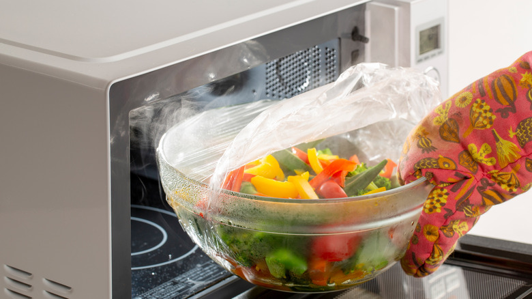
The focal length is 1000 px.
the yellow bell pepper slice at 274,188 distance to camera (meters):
0.852
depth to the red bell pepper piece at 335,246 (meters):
0.816
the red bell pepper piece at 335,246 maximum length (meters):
0.040
